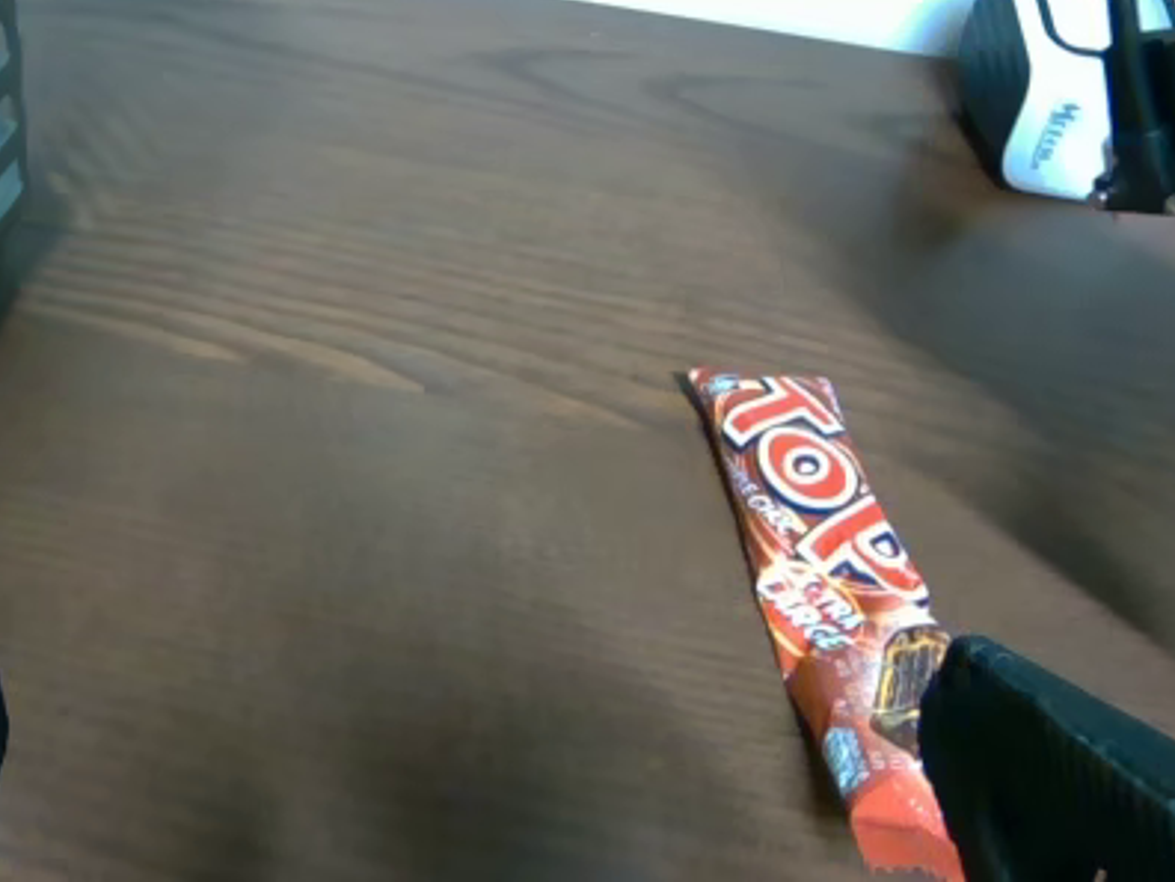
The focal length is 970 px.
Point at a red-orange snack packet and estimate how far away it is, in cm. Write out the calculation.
Position in the image: (858, 639)
Edges: (774, 641), (923, 591)
Size in the image = √((923 − 774)² + (641 − 591)²) = 157 px
Actual size ≈ 4.1 cm
Distance = focal length × actual size / size in the image = 970 × 4.1 / 157 = 25.3 cm
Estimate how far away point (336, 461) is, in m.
0.297
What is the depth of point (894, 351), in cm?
36.7
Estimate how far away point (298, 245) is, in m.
0.374
